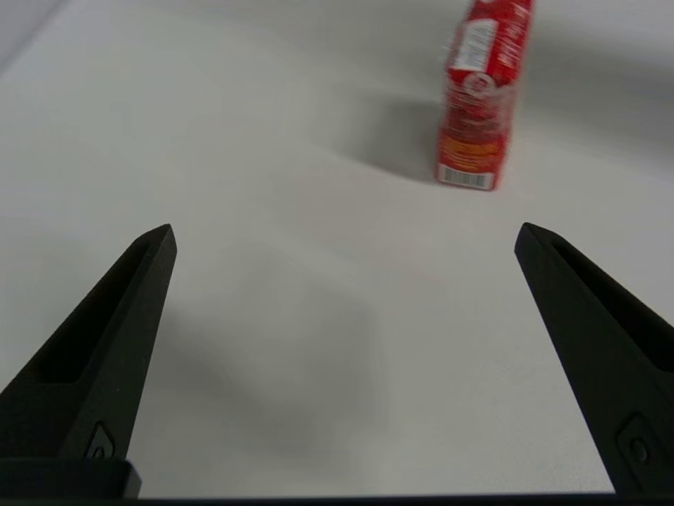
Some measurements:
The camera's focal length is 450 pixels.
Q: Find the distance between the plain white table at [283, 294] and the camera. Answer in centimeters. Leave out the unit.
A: 25.9
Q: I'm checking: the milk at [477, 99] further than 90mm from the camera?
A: Yes
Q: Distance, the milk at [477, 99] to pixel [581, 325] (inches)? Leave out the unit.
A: 5.1
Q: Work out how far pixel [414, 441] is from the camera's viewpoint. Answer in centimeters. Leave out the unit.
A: 21.6
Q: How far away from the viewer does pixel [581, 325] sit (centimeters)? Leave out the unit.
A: 9.7
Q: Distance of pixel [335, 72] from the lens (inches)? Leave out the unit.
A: 12.5
